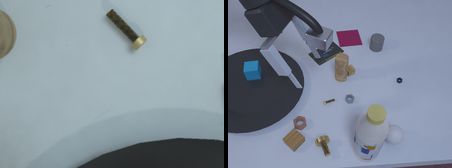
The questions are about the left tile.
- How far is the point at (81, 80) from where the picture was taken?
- 20.1 cm.
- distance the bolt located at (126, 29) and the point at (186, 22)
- 3.6 cm.
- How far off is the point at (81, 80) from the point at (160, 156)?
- 6.4 cm.
